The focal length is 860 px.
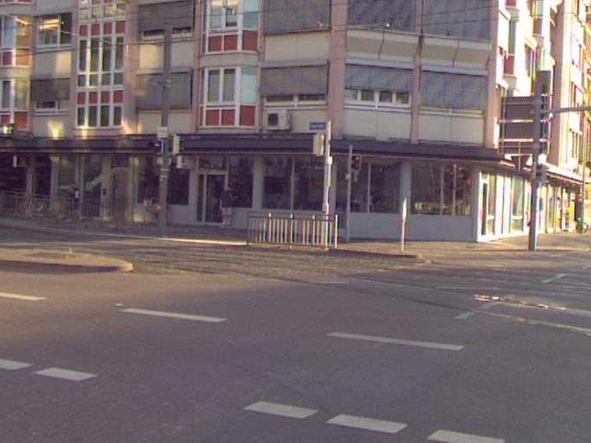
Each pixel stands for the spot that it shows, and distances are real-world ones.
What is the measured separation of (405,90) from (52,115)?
16901mm

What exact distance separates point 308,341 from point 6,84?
37947mm

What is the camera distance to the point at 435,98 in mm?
34409

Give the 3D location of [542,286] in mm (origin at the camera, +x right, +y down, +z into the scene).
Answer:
(4245, 1073, 14838)

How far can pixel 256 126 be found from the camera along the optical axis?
3567cm

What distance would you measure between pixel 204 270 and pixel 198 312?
17.0 feet

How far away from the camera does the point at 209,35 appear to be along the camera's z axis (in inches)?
1431

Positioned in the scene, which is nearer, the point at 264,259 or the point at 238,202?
the point at 264,259

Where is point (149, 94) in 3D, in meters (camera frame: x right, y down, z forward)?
(-6.47, -5.45, 38.25)

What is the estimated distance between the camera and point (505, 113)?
1328 inches

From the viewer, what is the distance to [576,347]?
8667mm

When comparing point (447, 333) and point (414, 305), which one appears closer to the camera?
point (447, 333)

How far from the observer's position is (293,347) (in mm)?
8333

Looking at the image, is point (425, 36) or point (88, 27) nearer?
point (425, 36)

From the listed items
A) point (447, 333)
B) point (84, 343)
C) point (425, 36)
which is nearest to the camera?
point (84, 343)

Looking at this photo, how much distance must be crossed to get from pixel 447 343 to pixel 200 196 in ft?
100

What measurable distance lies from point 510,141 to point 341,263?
679 inches

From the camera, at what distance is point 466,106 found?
115ft

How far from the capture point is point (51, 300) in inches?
440

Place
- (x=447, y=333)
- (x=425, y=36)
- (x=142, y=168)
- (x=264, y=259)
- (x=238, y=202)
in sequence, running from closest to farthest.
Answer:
(x=447, y=333) → (x=264, y=259) → (x=425, y=36) → (x=238, y=202) → (x=142, y=168)

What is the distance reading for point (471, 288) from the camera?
13984mm

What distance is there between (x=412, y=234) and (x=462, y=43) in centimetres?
761

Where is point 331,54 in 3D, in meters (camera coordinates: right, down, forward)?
(1.41, -6.32, 33.92)
